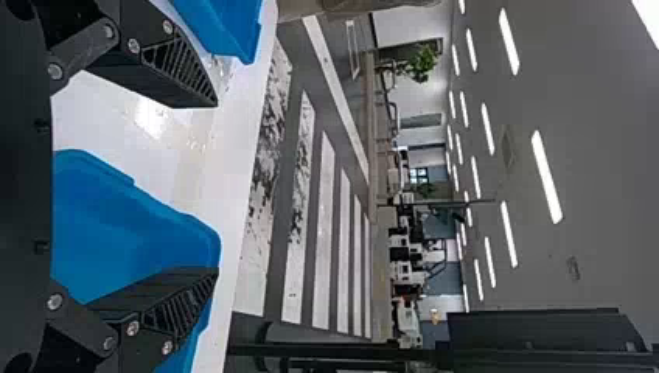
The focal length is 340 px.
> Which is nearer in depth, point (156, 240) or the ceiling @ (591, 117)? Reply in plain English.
Of point (156, 240) and the ceiling @ (591, 117), the camera is closer to point (156, 240).
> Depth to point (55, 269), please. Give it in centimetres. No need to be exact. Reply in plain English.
Point (55, 269) sits 32 cm from the camera.
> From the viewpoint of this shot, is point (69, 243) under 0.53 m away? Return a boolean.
True
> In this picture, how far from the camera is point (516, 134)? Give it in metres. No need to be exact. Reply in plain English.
Measured from the camera, point (516, 134) is 5.61 m away.
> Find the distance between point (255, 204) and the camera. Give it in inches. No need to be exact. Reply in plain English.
Looking through the camera, point (255, 204) is about 92 in away.
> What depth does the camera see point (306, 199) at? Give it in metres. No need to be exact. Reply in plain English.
Along the camera's viewing axis, point (306, 199) is 3.35 m out.
